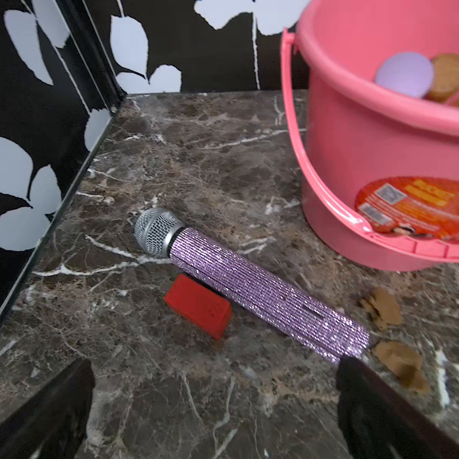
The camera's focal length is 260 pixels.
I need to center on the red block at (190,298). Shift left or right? The red block at (190,298) is positioned to the gripper's left.
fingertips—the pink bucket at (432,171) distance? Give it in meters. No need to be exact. Measured at the fingertips, my distance to the pink bucket at (432,171) is 0.15 m.
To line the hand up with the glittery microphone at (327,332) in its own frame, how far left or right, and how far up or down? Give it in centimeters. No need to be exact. The in-plane displacement from the gripper axis to the glittery microphone at (327,332) amounts to 9 cm right and 7 cm down.
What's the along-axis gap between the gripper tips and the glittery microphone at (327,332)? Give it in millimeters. The axial distance from the jaws to the glittery microphone at (327,332) is 81 mm.
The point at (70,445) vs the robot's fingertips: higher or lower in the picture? In the picture, the point at (70,445) appears lower than the robot's fingertips.
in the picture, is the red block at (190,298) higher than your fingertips Yes.
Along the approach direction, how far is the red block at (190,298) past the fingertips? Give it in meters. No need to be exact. Along the tool axis, the red block at (190,298) sits beyond the tool tip by 0.12 m.
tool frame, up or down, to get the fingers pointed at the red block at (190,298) In gripper coordinates, the vertical direction toward the red block at (190,298) is down.
